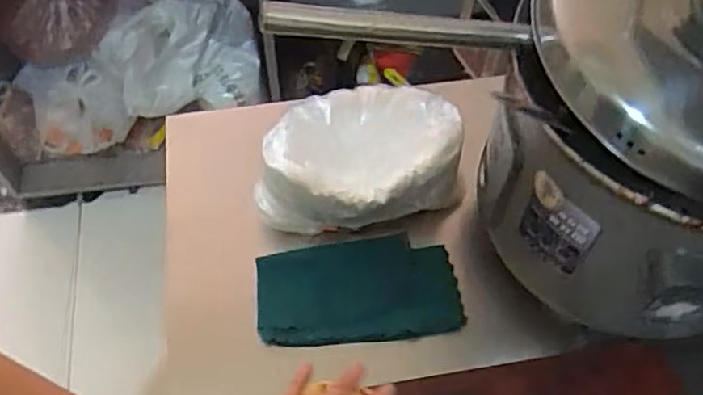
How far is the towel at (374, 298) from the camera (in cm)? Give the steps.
Endpoints: (257, 298), (458, 282)
Physical size ~ 19.3 cm
Size in the image = sqrt((458 - 257)**2 + (298 - 282)**2) = 202 px
Focal length ~ 640 px
Distance from the camera = focal length * physical size / size in the image = 640 * 19.3 / 202 = 61.1 cm
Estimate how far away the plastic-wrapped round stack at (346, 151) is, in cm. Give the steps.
Endpoints: (261, 169), (463, 145)
Physical size ~ 19.5 cm
Size in the image = sqrt((463 - 261)**2 + (169 - 145)**2) = 203 px
Distance from the camera = focal length * physical size / size in the image = 640 * 19.5 / 203 = 61.5 cm
